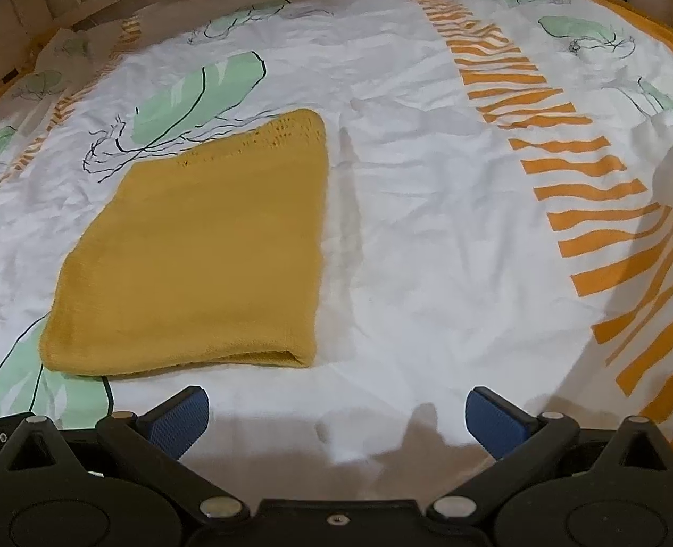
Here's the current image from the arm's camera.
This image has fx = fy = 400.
camera-to-spot at pixel <239, 438> distance (centimetres) ... 16.8
the spot at pixel <251, 37> distance from lens (centimetres) ... 62.7
camera range gap the spot at pixel <130, 339> over the spot at pixel <174, 424> (centimetres) ... 9.4
distance from the spot at pixel <251, 37> to the spot at pixel <377, 212> (centimetres) ... 57.8
